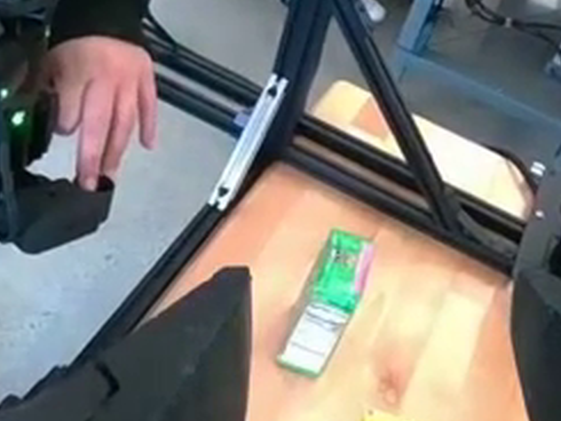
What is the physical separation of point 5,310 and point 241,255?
102.8 cm

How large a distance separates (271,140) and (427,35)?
4.810ft

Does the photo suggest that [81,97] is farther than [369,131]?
No

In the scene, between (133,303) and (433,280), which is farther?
(433,280)

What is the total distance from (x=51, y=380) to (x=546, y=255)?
0.52m

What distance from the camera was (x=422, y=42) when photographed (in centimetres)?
215.7

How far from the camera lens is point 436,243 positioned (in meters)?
0.82

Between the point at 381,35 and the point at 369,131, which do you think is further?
the point at 381,35

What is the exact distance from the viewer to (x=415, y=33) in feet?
6.89

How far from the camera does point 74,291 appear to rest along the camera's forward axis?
1678mm

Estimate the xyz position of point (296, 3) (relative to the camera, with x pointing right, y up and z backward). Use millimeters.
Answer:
(17, 204, -721)

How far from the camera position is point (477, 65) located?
2245 mm

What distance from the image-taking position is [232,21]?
97.84 inches

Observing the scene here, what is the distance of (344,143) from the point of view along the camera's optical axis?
0.87 m

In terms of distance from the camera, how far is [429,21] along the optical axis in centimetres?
212.5

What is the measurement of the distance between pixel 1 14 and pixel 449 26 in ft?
7.09

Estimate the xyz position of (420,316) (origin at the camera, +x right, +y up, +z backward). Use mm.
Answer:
(142, -106, -748)

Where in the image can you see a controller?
[14,113]
